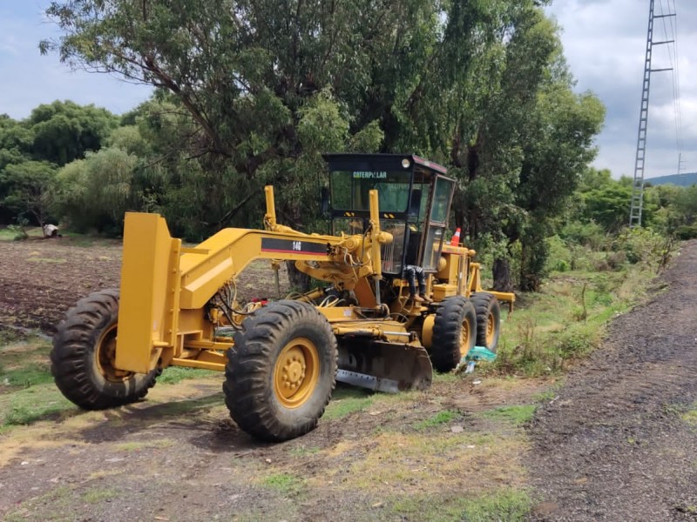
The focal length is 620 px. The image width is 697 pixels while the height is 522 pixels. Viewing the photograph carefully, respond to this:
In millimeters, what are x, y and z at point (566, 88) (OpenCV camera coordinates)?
(6954, -5510, 19828)

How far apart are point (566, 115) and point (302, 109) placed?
34.3ft

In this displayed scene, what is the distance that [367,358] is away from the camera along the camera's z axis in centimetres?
785

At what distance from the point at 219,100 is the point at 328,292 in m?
4.06

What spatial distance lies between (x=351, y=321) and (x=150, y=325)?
2.96 meters

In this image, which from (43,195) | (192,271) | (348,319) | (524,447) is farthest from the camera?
(43,195)

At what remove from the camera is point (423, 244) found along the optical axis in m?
8.63

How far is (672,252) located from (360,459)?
29.6 m

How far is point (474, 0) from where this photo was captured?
40.7ft

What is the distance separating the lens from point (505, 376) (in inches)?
307

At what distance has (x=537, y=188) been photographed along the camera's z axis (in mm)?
18359

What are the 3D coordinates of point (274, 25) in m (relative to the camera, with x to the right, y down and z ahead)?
(-1.28, -4.05, 10.70)

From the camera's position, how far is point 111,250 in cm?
3575

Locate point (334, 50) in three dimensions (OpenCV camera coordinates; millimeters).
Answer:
(-233, -3629, 10734)

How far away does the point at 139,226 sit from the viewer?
5320 mm

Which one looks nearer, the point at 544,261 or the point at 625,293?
the point at 625,293

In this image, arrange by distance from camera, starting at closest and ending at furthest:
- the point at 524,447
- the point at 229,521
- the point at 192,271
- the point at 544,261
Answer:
the point at 229,521 → the point at 524,447 → the point at 192,271 → the point at 544,261

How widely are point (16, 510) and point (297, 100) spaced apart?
8.16 m

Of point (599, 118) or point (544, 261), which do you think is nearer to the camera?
point (599, 118)

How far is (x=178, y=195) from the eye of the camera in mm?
11875

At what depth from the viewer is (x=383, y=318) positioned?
27.2 ft

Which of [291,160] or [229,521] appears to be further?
[291,160]

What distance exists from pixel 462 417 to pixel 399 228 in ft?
10.5
